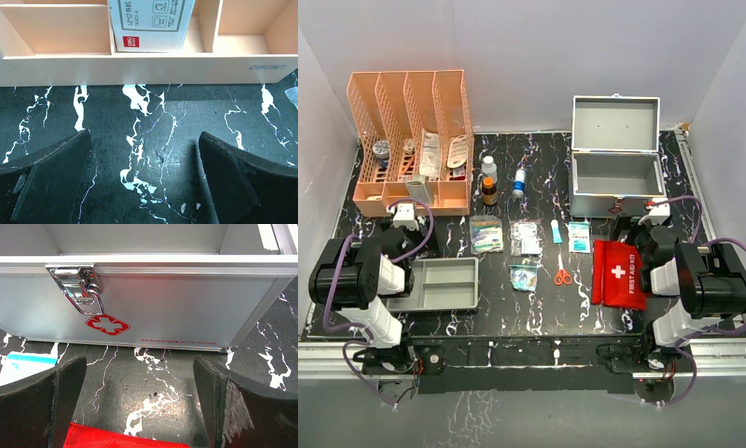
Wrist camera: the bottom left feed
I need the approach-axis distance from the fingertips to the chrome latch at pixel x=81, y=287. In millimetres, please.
12 mm
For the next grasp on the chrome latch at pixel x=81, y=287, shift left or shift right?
Left
